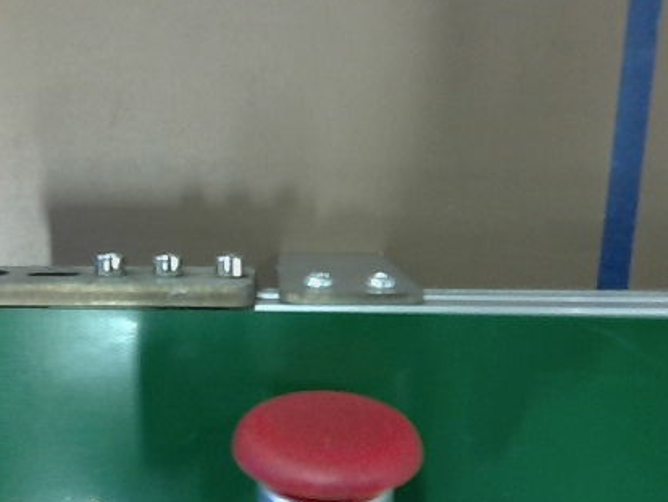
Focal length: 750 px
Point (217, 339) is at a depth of 17 cm.
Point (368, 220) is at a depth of 24 cm.
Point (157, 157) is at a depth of 23 cm.
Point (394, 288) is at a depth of 18 cm.
